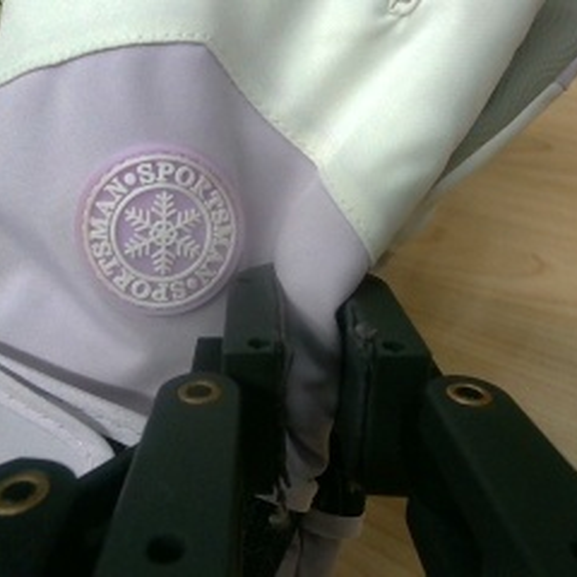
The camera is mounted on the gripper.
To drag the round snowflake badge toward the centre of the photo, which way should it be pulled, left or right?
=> Right
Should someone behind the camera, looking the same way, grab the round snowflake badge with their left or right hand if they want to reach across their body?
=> Right
